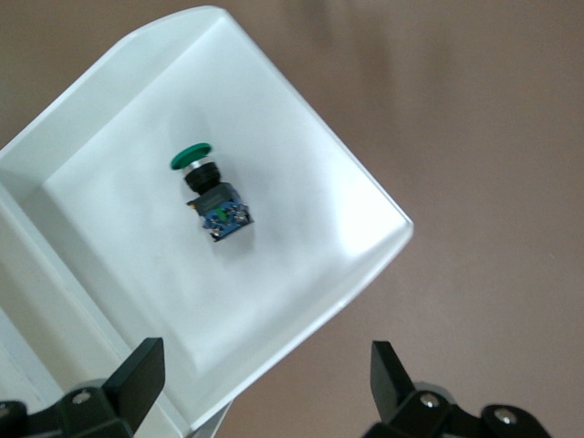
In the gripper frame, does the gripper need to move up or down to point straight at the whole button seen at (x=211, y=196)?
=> up
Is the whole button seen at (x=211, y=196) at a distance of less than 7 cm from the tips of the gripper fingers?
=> no
